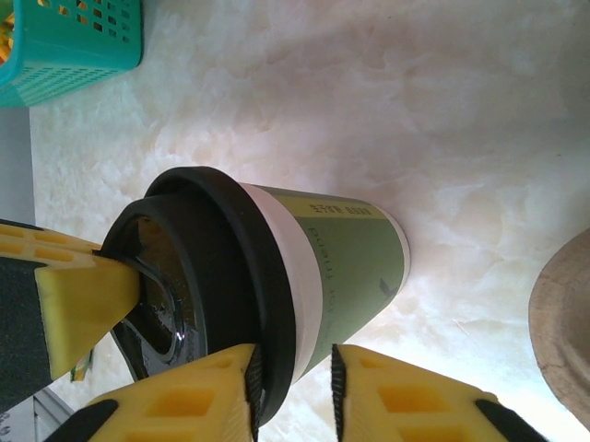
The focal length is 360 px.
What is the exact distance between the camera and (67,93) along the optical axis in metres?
0.426

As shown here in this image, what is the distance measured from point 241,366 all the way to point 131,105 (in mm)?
350

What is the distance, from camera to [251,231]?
0.096 metres

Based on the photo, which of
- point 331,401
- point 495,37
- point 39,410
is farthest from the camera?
point 39,410

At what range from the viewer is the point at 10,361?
0.318ft

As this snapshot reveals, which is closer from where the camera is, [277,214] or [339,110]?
[277,214]

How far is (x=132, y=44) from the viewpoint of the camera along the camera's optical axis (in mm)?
321

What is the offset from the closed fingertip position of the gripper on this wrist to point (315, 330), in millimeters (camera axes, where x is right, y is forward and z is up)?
(5, 14, 4)

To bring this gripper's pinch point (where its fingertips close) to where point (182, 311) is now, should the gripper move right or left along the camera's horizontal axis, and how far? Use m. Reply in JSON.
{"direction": "left", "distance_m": 0.034}

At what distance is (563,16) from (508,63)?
0.023 metres

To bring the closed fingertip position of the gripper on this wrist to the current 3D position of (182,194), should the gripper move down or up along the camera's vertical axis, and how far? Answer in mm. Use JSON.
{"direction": "up", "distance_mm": 45}

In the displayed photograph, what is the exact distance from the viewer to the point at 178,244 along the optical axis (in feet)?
0.312

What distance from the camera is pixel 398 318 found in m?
0.196

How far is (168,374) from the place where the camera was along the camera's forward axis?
73 mm

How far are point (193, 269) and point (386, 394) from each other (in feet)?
0.175

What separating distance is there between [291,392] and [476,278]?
0.147 m

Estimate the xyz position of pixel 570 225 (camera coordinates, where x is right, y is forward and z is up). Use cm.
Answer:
(11.3, 14.7, 0.0)

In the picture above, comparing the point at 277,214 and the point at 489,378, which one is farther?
the point at 489,378

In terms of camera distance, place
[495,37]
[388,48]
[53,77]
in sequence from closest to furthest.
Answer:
1. [495,37]
2. [388,48]
3. [53,77]

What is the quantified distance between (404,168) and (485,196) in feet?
0.137

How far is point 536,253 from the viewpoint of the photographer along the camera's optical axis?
6.11 inches

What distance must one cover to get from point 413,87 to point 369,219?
0.077m

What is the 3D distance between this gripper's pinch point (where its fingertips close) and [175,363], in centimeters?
4.2

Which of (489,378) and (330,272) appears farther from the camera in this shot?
(489,378)

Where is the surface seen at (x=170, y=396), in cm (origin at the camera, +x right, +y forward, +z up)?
(-2.4, 6.9, -3.3)

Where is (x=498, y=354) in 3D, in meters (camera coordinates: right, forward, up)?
(0.094, 0.167, -0.060)

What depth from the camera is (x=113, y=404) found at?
0.204ft
